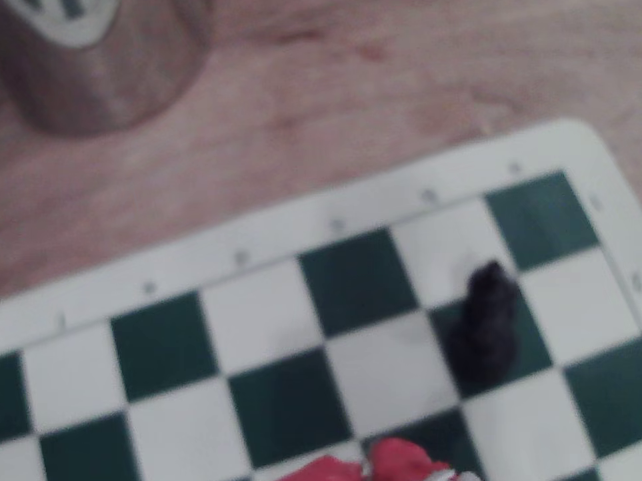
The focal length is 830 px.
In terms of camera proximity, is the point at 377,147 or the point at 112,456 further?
the point at 377,147

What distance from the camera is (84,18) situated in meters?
0.294

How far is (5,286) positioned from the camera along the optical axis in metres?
0.318

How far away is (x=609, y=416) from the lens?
26.5cm

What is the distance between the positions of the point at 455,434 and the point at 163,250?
0.132m

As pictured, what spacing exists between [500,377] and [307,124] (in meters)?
0.133

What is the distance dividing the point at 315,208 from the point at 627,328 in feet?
0.418

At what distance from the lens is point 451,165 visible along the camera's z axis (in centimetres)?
32.2

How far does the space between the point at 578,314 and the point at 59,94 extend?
224 millimetres

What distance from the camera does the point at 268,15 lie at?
1.229ft

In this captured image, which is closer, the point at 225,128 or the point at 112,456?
the point at 112,456

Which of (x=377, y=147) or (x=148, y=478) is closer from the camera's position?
(x=148, y=478)

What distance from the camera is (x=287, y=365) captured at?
288mm

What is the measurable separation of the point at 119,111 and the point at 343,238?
0.368 feet

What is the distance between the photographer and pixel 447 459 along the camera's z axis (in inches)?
10.43

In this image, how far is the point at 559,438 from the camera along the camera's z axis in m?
0.264

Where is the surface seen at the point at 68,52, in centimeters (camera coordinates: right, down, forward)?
(-9.9, -7.6, 30.5)

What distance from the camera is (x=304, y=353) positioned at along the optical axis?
290mm

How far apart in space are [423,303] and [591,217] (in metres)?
0.076

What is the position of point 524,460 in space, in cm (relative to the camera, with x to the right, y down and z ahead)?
(6.9, 7.3, 26.1)

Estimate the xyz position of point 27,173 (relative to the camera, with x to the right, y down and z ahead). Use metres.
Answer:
(-0.129, -0.031, 0.346)
